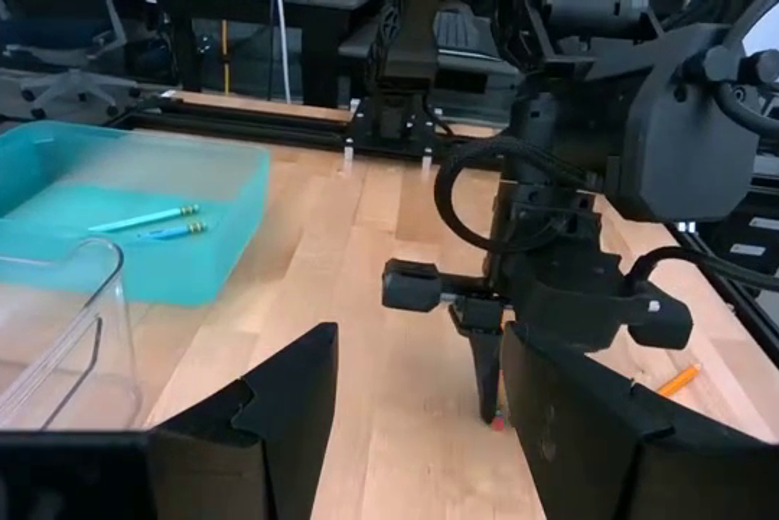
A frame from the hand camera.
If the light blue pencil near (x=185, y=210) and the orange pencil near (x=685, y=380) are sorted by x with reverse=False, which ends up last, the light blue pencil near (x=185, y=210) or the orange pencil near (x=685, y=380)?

the orange pencil

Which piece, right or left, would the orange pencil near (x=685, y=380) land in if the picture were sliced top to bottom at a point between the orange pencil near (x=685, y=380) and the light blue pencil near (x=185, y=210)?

right

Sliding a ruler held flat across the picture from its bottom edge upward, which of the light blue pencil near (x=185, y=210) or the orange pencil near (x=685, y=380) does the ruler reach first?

the orange pencil

